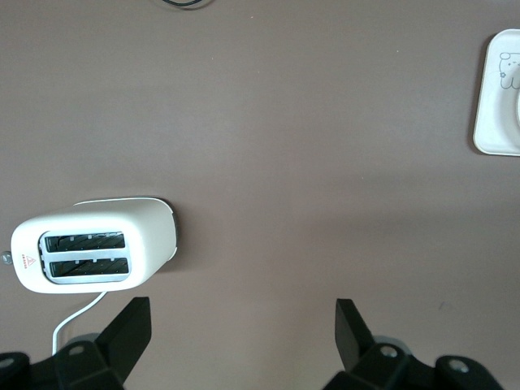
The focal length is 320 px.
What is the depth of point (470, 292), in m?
0.637
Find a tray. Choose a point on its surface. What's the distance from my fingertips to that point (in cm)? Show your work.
Where the fingertips would meet: at (242, 317), depth ≈ 16.4 cm
Tray: at (493, 106), depth ≈ 58.2 cm
Forward = object depth - fingertip depth = 58.2 - 16.4 = 41.8 cm
Right of the fingertips ≈ 44.1 cm
Down from the fingertips ≈ -23.3 cm
Total distance = √(forward² + right² + down²) = √(41.8² + 44.1² + (-23.3)²) = 65.1 cm
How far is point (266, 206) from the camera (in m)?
0.628
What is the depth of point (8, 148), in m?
0.630
